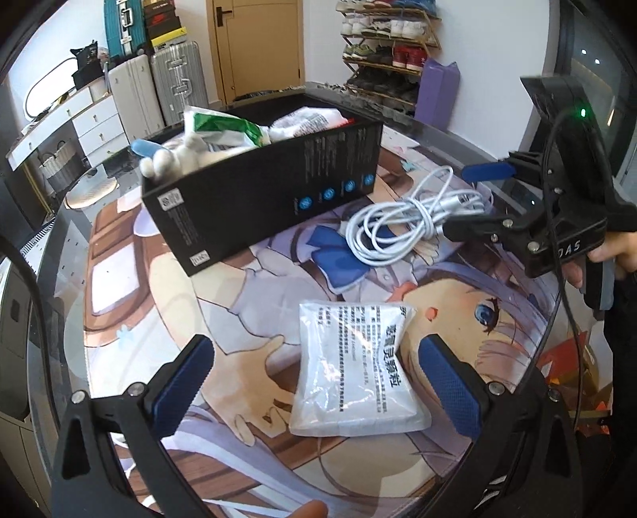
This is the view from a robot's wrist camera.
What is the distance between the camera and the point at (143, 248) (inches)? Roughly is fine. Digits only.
7
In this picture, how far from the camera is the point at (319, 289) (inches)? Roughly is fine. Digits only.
6
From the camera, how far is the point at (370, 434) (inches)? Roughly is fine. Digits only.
4
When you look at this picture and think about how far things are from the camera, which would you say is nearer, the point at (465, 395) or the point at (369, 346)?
point at (465, 395)
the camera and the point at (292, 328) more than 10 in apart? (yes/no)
No
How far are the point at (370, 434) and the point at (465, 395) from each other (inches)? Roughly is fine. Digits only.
2
